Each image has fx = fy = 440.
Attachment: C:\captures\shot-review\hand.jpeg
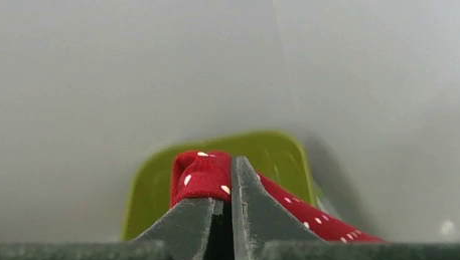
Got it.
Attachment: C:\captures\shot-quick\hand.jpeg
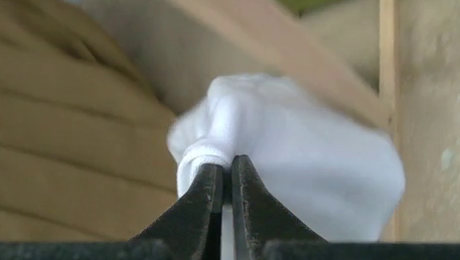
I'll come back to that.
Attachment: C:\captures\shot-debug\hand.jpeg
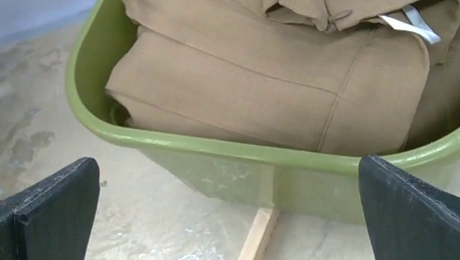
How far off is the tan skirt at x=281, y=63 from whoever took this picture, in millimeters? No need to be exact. It's roughly 266 millimeters from the lens.
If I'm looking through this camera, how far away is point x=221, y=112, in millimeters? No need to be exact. It's about 267 millimeters away.
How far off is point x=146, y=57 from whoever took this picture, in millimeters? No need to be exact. It's about 288 millimeters away.
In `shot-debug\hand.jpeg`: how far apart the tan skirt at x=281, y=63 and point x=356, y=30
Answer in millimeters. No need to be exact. The distance is about 49 millimeters.
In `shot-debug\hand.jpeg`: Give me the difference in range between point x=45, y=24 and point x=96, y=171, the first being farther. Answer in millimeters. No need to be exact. Estimated 488 millimeters.
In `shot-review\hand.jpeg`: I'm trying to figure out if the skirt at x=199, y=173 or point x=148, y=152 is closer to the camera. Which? The skirt at x=199, y=173.
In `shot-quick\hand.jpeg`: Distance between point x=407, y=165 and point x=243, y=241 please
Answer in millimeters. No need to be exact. It comes to 319 millimeters.
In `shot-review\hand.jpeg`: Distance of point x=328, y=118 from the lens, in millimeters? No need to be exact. About 673 millimeters.
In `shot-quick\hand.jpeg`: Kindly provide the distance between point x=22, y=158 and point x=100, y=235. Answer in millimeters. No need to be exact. Approximately 102 millimeters.
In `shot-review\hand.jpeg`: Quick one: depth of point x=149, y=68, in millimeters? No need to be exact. 648 millimeters or so.
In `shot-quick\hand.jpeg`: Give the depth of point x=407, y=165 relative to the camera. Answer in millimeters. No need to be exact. It's about 365 millimeters away.
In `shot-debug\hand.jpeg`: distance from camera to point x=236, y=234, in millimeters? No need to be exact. Estimated at 387 millimeters.
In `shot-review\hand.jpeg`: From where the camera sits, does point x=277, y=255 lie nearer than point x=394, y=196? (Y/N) Y
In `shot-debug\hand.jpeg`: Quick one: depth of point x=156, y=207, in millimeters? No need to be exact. 426 millimeters.
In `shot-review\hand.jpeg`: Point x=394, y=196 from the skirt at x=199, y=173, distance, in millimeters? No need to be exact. My estimate is 513 millimeters.
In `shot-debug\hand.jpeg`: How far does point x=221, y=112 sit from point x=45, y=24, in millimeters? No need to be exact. 476 millimeters
